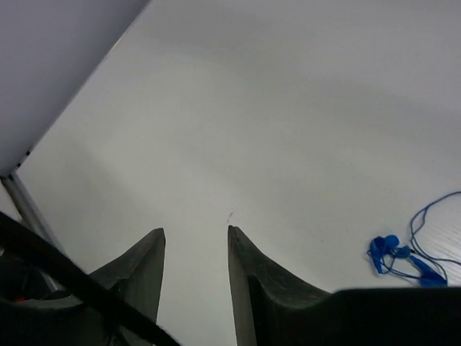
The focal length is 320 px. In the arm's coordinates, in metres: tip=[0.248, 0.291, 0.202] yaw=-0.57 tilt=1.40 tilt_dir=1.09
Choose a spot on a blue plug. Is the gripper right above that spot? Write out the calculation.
Blue plug: at (396, 256)
Where the gripper would land: (288, 297)
Offset right in the image ≈ 0.093 m
Offset up in the image ≈ 0.023 m
Image right, in the arm's axes = (cos(yaw), sin(yaw)) = (cos(-0.57), sin(-0.57)) = (0.842, -0.540)
Image up, in the arm's axes = (-sin(yaw), cos(yaw)) = (0.540, 0.842)
Move = offset right × image right + offset up × image up = 0.093 × (0.842, -0.540) + 0.023 × (0.540, 0.842) = (0.091, -0.031) m
Target = tip + move = (0.248, 0.291) + (0.091, -0.031) = (0.339, 0.260) m
Distance to move = √(0.091² + (-0.031)²) = 0.096 m
Lined up (within 0.02 m)? 0.096 ≥ 0.02, so no
